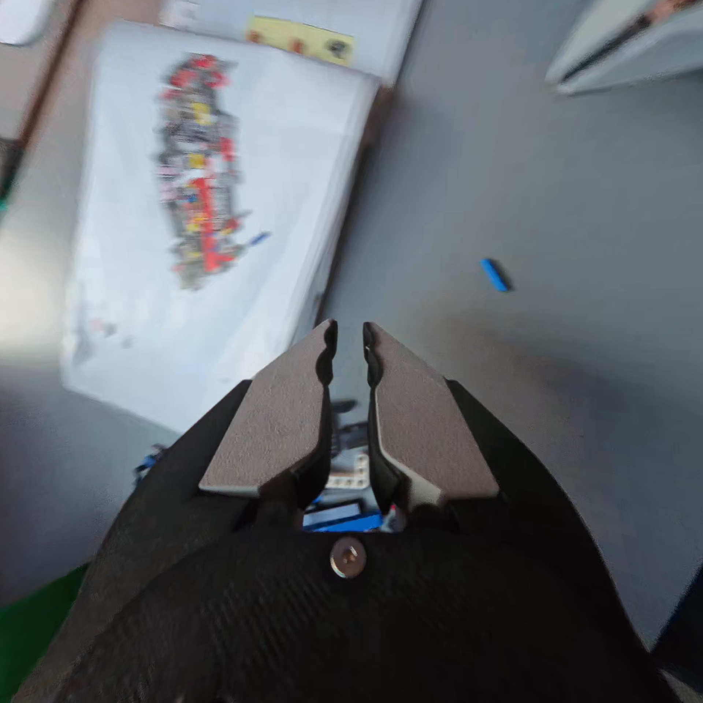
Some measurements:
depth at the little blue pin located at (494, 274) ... 195 mm
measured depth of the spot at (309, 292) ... 194 mm
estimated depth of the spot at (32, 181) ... 256 mm
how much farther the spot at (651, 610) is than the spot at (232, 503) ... 120 mm
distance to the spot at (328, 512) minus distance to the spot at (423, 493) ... 142 mm
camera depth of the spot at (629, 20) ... 93 mm
